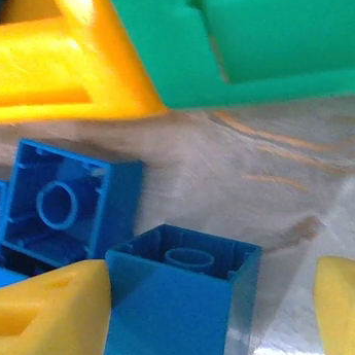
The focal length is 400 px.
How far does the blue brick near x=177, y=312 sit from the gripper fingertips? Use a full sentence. The distance separating the blue brick near x=177, y=312 from the fingertips is 1.1 cm.
